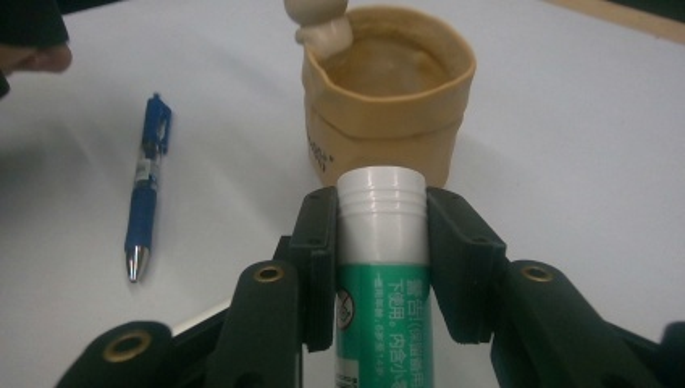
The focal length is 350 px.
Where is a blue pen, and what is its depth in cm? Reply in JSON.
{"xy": [157, 112], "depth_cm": 23.2}
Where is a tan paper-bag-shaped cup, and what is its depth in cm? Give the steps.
Pixel: (361, 118)
Opposite edges: (305, 95), (467, 97)
Size in pixels = √((467 − 305)² + (97 − 95)²) = 162 px
Physical size ≈ 6.6 cm
Depth = focal length × physical size ÷ size in pixels = 350 × 6.6 ÷ 162 = 14.3 cm
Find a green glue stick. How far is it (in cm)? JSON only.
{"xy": [383, 333], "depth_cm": 8.1}
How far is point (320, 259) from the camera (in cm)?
6.5
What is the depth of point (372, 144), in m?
0.140
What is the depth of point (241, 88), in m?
0.265
